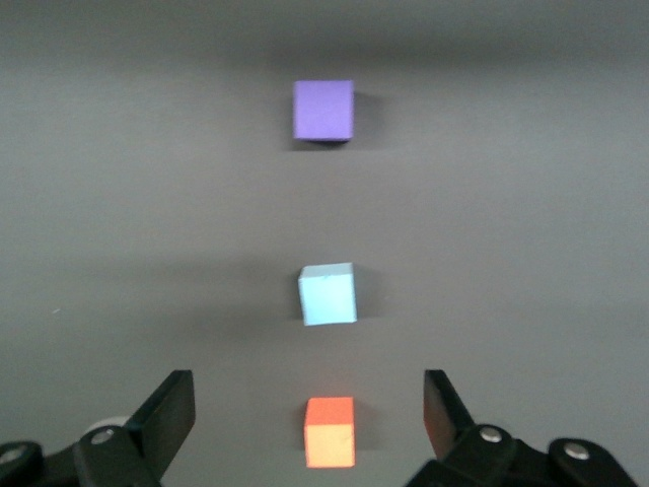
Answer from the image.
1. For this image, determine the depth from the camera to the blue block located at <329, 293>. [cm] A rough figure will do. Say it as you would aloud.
forty-six centimetres
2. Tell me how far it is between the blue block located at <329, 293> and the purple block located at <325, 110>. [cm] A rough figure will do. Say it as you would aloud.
twenty-one centimetres
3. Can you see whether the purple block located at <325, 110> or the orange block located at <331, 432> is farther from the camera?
the orange block
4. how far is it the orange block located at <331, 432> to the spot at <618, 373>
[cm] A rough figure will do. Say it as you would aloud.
forty centimetres
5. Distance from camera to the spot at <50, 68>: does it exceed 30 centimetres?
yes
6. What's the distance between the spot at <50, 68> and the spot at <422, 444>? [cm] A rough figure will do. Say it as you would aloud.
seventy-one centimetres
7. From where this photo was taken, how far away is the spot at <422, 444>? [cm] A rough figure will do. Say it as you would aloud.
fifty-seven centimetres
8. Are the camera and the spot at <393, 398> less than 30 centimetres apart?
no
